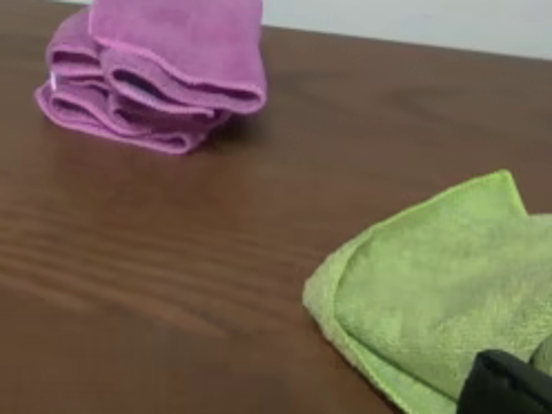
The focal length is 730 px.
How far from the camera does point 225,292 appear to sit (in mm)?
356

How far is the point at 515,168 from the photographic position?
0.484m

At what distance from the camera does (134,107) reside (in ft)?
1.382

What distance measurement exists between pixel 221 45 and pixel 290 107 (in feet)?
0.304

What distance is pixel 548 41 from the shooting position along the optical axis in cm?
63.9

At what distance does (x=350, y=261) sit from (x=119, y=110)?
0.167 metres

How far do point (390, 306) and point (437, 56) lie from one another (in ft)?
1.108

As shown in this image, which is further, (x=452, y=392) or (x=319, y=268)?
(x=319, y=268)

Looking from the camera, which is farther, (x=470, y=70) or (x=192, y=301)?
(x=470, y=70)

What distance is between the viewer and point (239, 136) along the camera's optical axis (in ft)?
1.548

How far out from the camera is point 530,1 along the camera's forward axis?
2.039ft

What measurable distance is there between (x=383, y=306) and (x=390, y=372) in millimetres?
28

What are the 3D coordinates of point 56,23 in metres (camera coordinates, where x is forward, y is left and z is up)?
(0.583, 0.185, 0.155)

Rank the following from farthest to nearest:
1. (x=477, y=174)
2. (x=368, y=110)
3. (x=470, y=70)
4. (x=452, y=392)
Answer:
(x=470, y=70) → (x=368, y=110) → (x=477, y=174) → (x=452, y=392)

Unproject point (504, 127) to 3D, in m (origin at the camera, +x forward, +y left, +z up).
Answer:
(0.526, -0.150, 0.055)

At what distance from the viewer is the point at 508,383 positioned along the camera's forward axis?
94mm

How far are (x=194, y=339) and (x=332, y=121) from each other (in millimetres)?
222

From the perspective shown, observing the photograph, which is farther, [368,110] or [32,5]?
[32,5]

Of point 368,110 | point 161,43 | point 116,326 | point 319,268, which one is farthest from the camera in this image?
point 368,110

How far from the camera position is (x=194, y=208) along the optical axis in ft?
1.333

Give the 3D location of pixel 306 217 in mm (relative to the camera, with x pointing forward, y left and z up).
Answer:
(413, -14, -5)

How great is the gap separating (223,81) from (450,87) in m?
0.219

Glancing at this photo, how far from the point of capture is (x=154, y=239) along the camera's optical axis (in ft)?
1.246
